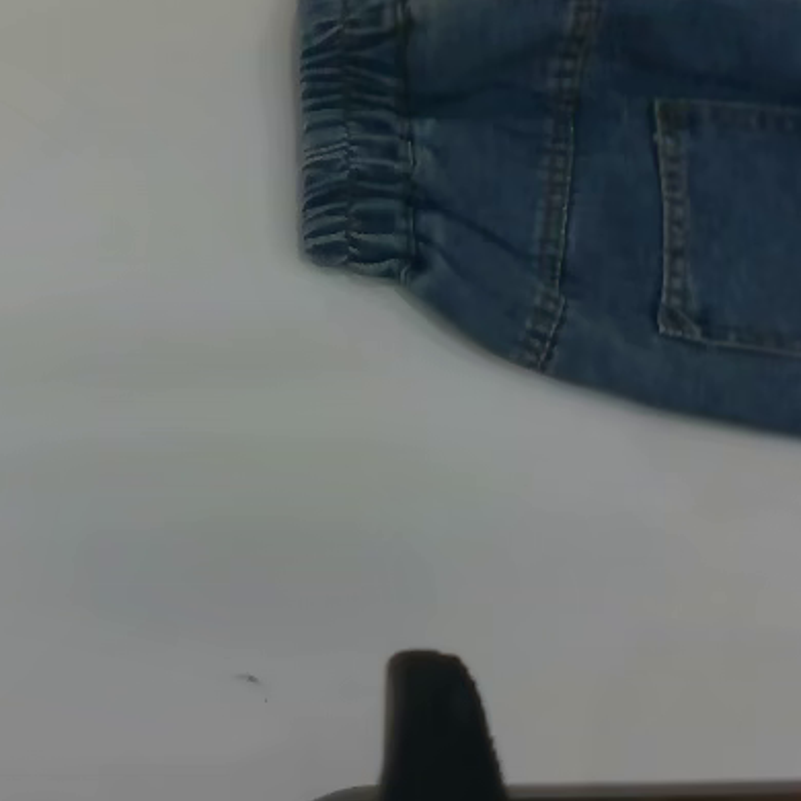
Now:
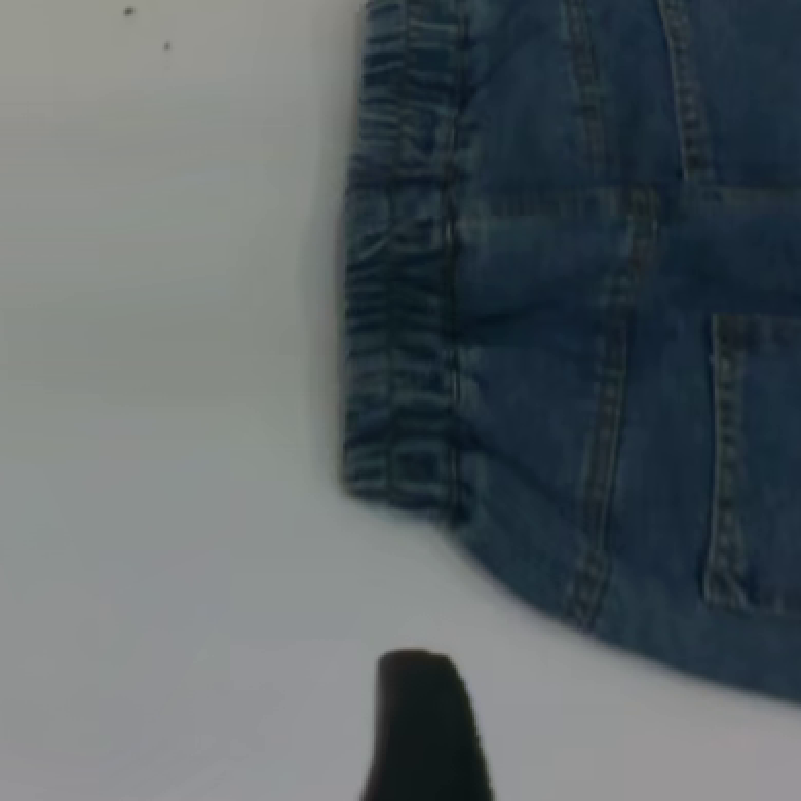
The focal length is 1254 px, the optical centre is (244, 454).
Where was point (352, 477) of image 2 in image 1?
[311, 235]
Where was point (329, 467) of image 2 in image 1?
[290, 239]
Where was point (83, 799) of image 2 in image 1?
[49, 517]
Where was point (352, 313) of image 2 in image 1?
[308, 94]
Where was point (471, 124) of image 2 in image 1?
out of view
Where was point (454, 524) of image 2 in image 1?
[413, 275]
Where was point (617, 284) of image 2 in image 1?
[561, 63]
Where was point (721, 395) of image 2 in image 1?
[666, 162]
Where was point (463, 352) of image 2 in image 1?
[417, 126]
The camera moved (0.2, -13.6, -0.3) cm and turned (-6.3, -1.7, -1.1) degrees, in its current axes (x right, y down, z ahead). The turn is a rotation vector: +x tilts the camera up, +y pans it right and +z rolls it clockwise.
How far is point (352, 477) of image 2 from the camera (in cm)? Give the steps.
Same point in image 1: (311, 235)
Lens distortion: small
Without the rotation = (311, 235) rotated by (6.3, 1.7, 1.1) degrees = (356, 91)
Parallax in y = 91 − 477 = -386 px
Pixels from centre = 91 − 454 = -363 px
Depth = (focal length × move down − pixels from centre × move ahead) ÷ parallax = (1254 × (-13.6) − (-363) × (-0.3)) ÷ (-386) = (-17054.4 − 108.9) ÷ (-386) = -17163.3 ÷ (-386) = 44.5 cm
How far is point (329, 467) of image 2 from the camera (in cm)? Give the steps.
Same point in image 1: (290, 239)
Lens distortion: small
Without the rotation = (290, 239) rotated by (6.3, 1.7, 1.1) degrees = (335, 95)
Parallax in y = 95 − 467 = -372 px
Pixels from centre = 95 − 454 = -359 px
Depth = (focal length × move down − pixels from centre × move ahead) ÷ parallax = (1254 × (-13.6) − (-359) × (-0.3)) ÷ (-372) = (-17054.4 − 107.7) ÷ (-372) = -17162.1 ÷ (-372) = 46.1 cm
